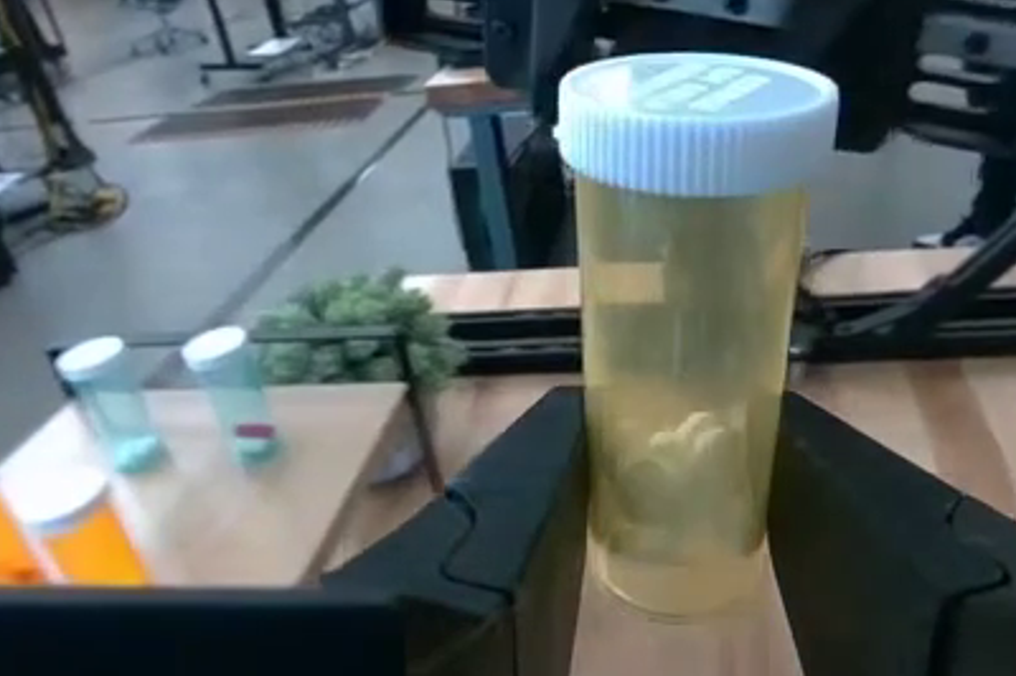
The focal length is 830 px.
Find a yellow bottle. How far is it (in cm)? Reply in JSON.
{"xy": [694, 130], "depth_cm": 7.4}
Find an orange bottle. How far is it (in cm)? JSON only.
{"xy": [62, 499], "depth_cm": 27.9}
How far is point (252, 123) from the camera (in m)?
4.770
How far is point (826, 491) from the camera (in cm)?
8.1
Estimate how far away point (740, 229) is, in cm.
8.0
